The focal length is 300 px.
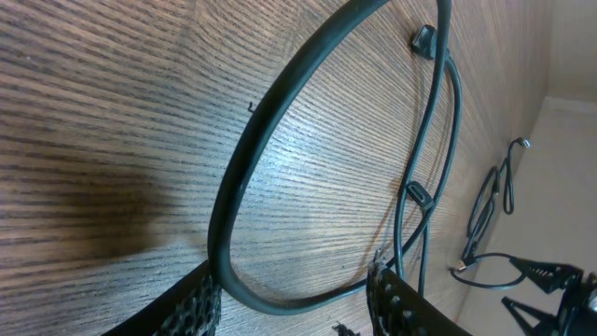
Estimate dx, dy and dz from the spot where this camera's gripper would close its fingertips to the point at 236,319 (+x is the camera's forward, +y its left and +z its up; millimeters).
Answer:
(39, 27, -34)

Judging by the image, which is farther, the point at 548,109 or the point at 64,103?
the point at 548,109

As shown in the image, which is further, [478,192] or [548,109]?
[548,109]

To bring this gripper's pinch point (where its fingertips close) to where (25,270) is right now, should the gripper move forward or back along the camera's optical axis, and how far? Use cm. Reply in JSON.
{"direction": "back", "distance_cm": 2.4}

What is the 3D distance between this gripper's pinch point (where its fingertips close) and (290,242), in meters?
0.051

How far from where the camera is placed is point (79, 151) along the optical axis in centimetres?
7.3

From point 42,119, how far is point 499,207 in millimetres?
878

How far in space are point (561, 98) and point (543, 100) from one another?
0.186 feet

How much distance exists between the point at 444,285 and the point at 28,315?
0.543 meters

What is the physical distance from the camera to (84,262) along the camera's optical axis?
0.081 meters

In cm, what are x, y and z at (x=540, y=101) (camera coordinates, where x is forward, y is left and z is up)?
(72.6, -58.5, 16.4)

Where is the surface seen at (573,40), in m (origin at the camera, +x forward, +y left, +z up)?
(0.561, -0.512, 0.240)

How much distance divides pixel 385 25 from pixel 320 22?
5.1 centimetres

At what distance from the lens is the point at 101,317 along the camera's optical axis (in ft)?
0.291

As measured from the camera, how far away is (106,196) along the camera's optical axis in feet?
0.263

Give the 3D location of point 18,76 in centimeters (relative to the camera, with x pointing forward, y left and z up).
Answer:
(6.1, 5.7, 1.9)

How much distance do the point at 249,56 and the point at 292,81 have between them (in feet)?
0.094

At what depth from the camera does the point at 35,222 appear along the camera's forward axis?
0.231 feet

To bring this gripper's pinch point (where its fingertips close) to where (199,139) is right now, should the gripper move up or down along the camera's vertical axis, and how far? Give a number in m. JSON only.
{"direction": "up", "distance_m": 0.043}

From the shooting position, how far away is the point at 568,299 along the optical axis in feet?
1.452

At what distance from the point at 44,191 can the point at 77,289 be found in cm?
3.0

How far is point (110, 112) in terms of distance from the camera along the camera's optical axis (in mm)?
75

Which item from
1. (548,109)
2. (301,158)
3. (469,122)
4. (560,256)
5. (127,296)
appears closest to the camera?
(127,296)

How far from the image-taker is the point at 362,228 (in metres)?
0.201

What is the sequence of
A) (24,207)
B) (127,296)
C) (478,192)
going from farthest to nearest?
1. (478,192)
2. (127,296)
3. (24,207)

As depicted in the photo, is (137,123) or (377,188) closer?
(137,123)

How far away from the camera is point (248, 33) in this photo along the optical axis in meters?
0.097
